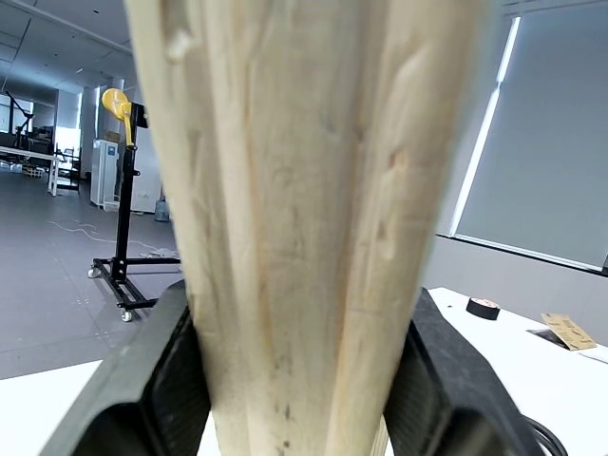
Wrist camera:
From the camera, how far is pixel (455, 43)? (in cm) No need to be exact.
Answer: 4 cm.
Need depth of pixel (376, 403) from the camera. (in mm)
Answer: 65 mm.
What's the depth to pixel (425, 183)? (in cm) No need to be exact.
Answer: 5 cm.
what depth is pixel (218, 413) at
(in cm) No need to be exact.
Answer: 7 cm.
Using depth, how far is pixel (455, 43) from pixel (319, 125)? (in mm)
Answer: 20 mm.
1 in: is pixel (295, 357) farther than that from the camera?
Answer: Yes.
